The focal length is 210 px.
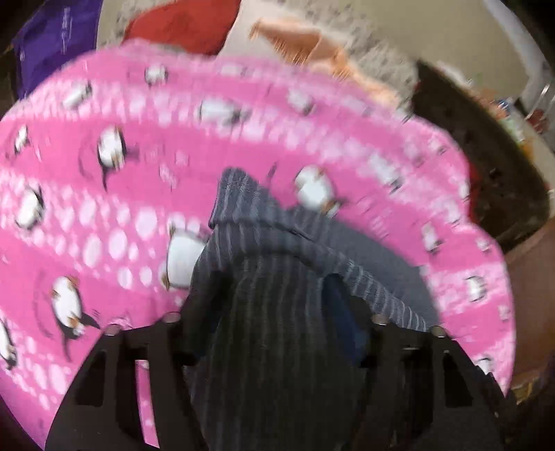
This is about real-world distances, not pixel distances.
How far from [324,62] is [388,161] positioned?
0.425 meters

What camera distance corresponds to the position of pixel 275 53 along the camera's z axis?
45.3cm

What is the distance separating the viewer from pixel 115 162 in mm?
140

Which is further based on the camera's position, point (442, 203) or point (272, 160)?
point (442, 203)

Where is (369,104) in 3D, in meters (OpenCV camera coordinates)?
(0.168, -0.218, 0.306)

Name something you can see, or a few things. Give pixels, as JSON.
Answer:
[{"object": "orange cloth", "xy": [298, 35]}, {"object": "red pillow", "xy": [180, 24]}]

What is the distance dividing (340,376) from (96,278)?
0.569 feet

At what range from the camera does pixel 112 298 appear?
110 millimetres

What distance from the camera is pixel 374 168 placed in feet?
0.700

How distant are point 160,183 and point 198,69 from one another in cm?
21.3

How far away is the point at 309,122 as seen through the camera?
0.693 feet

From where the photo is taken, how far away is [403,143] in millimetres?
267

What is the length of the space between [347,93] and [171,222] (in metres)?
0.342

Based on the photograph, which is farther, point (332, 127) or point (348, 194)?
point (332, 127)

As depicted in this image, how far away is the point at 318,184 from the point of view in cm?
17.4

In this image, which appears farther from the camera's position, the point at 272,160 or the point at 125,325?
the point at 272,160

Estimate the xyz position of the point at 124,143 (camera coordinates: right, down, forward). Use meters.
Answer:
(-0.134, -0.075, 0.144)

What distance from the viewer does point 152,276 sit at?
0.128 meters
